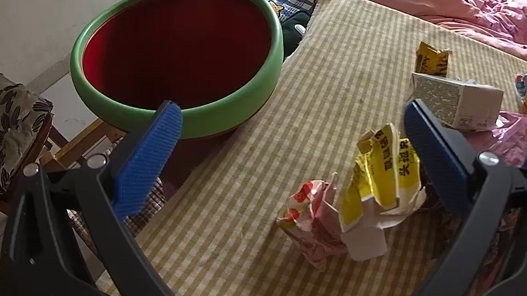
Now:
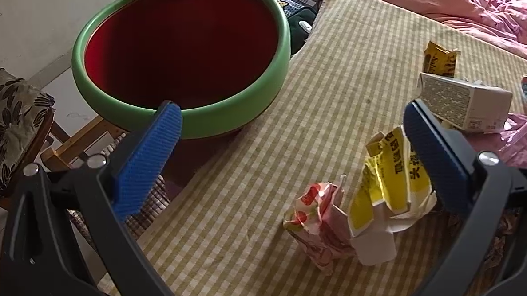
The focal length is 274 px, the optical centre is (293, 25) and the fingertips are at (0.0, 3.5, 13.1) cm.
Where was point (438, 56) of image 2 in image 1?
[430, 57]
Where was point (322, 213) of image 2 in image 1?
[314, 211]
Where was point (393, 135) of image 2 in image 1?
[383, 133]
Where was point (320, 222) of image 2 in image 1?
[312, 219]
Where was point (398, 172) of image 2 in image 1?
[387, 168]
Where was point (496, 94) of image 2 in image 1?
[485, 91]
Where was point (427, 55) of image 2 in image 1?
[419, 55]
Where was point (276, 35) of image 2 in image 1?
[269, 37]
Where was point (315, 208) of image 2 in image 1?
[307, 205]
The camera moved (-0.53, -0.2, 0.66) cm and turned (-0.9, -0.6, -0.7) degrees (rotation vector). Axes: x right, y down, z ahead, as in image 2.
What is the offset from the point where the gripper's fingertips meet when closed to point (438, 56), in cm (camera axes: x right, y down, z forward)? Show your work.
Same point in image 1: (430, 57)
Lens distortion: too large to triangulate
Estimated depth ≈ 29.5 cm
Right of the camera ≈ 17.4 cm
Down from the camera ≈ 3.8 cm
From the fingertips = (right, down, depth) - fingertips = (17.4, 3.8, 29.5) - (0.0, 3.5, 13.1) = (17.4, 0.3, 16.4) cm
If I closed now, would that point be between the fingertips? no
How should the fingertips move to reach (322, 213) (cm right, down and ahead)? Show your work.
Same point in image 1: (314, 211)
Lens distortion: too large to triangulate
Estimated depth ≈ 16.1 cm
Right of the camera ≈ 2.0 cm
Down from the camera ≈ 13.5 cm
From the fingertips = (right, down, depth) - fingertips = (2.0, 13.5, 16.1) - (0.0, 3.5, 13.1) = (2.0, 10.0, 3.0) cm
If I closed now, would that point be between the fingertips? no
